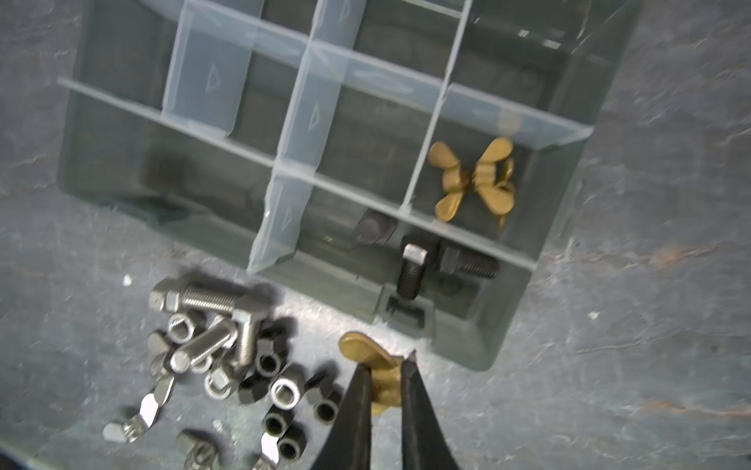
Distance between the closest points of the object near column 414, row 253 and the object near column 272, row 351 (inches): 4.5
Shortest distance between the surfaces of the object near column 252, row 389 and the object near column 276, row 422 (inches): 0.5
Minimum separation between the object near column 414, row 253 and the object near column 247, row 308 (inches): 4.5
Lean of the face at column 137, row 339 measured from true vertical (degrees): 90
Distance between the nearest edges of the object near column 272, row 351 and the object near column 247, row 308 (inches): 0.5
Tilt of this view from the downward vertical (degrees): 12
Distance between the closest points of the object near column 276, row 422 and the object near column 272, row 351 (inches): 1.0
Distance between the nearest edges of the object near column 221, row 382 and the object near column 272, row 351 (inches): 0.6
